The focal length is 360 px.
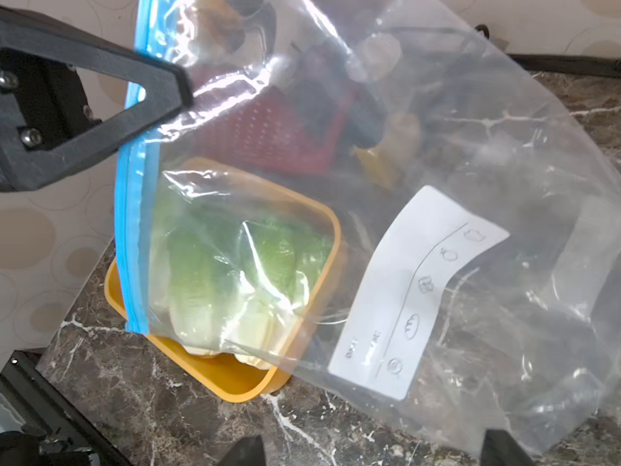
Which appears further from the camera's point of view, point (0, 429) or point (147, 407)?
point (0, 429)

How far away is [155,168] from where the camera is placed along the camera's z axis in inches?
7.71

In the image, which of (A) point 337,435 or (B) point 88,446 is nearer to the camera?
(A) point 337,435

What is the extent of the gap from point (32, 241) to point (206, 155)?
70.6 centimetres

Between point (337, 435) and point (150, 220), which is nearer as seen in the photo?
point (150, 220)

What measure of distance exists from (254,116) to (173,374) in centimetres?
49.1

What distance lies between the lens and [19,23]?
0.161 meters

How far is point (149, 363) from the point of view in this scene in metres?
0.609

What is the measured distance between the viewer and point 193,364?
480 millimetres

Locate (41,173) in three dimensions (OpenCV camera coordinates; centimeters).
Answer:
(-11.3, -2.3, 17.9)

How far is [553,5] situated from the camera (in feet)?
1.480

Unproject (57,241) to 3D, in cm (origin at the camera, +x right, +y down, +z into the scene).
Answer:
(-46.6, 1.8, 77.9)

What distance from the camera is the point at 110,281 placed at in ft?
1.998

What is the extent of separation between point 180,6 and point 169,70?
24 mm

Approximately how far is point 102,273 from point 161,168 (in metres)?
0.638

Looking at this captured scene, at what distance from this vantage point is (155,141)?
0.621 feet

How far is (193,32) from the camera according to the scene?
0.171 meters

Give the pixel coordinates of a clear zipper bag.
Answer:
[417, 119]
